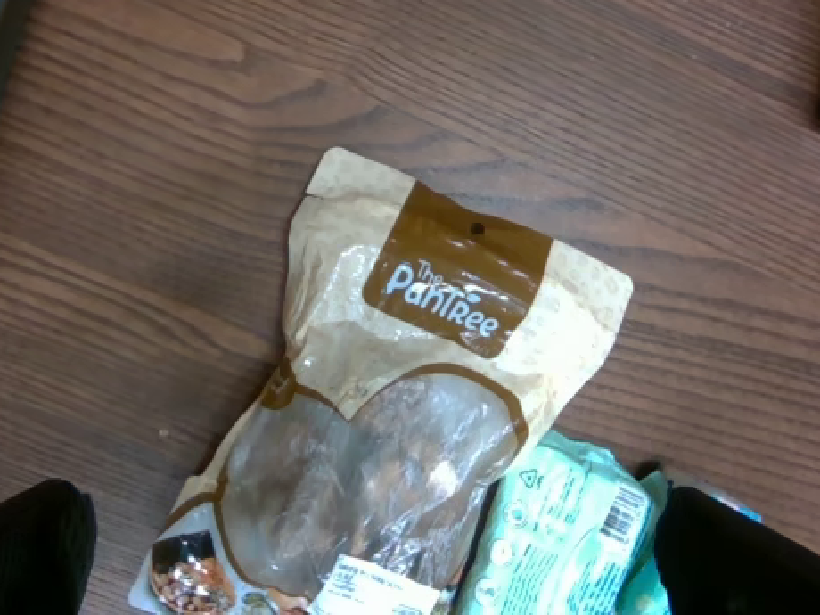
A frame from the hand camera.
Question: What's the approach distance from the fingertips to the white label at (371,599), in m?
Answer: 0.097 m

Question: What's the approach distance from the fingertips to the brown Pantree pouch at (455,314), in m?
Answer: 0.155 m

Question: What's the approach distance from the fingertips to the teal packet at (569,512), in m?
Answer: 0.130 m

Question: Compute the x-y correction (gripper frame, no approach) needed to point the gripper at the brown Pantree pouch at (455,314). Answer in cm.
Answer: right 3.9 cm, then down 4.0 cm

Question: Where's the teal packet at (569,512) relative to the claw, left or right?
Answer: right

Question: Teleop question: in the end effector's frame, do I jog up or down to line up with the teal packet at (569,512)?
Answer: down

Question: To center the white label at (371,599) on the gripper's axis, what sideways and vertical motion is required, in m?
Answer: right 0.002 m, then down 0.148 m

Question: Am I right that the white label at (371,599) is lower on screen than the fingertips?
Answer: yes

